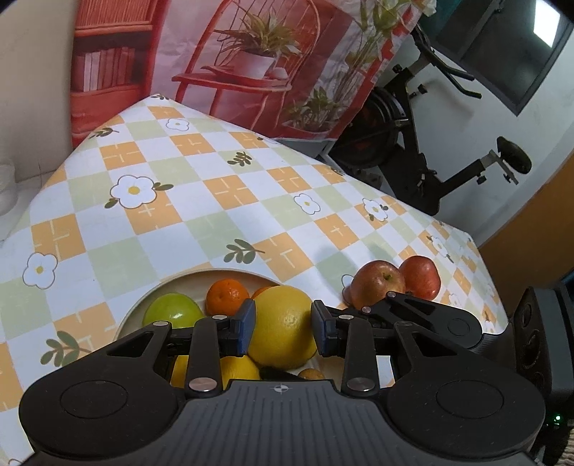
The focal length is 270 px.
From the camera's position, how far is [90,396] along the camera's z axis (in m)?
0.047

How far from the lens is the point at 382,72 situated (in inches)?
41.55

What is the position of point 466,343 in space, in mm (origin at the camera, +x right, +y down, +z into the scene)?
(132, 72, 148)

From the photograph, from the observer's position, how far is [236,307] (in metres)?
0.211

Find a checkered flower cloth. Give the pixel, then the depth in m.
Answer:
(222, 194), 0.331 m

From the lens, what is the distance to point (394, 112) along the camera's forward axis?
3.818 ft

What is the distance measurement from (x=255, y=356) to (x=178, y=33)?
703 millimetres

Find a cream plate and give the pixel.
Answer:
[230, 273]

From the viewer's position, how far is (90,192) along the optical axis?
244 mm

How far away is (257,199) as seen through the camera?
0.352m

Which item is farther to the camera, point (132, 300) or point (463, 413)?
point (132, 300)

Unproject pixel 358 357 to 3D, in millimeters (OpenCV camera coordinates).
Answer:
(23, 35, 74)

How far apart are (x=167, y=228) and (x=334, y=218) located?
24.1 centimetres

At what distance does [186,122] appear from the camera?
0.402 meters

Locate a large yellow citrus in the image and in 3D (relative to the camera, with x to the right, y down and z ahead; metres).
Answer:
[283,328], at (0.001, 0.050, 0.152)

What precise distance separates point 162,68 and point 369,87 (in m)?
0.980

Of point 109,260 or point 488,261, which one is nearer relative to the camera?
point 109,260

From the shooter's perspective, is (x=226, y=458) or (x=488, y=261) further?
(x=488, y=261)

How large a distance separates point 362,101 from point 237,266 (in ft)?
4.057

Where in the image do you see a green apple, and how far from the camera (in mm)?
(172,310), 171 mm

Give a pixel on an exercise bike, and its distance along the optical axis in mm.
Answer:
(413, 129), 1155 mm

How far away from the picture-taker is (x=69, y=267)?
0.622 ft
